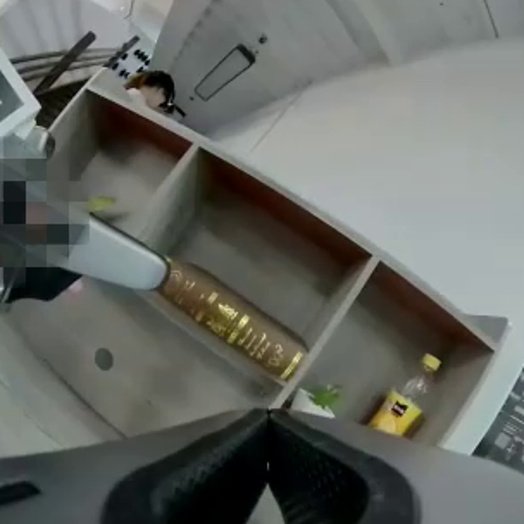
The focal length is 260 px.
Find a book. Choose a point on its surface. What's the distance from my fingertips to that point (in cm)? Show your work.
Where the fingertips would meet: pixel (259, 410), depth: about 10.7 cm
Book: pixel (231, 318), depth: about 30.9 cm
Forward = object depth - fingertip depth = 30.9 - 10.7 = 20.2 cm
Right of the fingertips: about -4.6 cm
Down from the fingertips: about -1.7 cm
Straight-line distance = sqrt(forward^2 + right^2 + down^2) = sqrt(20.2^2 + (-4.6)^2 + (-1.7)^2) = 20.8 cm
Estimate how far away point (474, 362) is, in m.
0.36
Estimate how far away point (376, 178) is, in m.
0.87
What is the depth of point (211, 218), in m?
0.48
